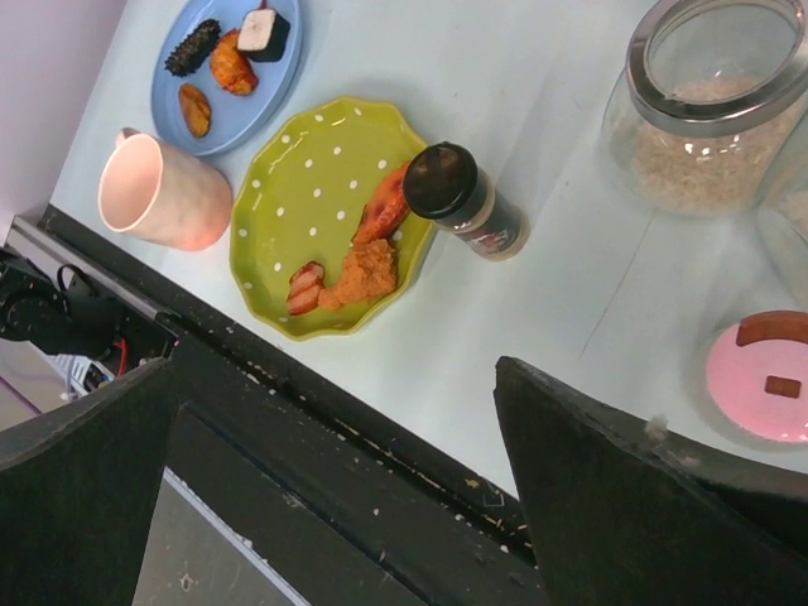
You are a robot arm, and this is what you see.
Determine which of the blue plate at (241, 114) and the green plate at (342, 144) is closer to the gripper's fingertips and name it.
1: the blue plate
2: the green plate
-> 2
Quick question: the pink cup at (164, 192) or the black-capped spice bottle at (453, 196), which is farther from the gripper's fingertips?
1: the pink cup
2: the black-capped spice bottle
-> 1
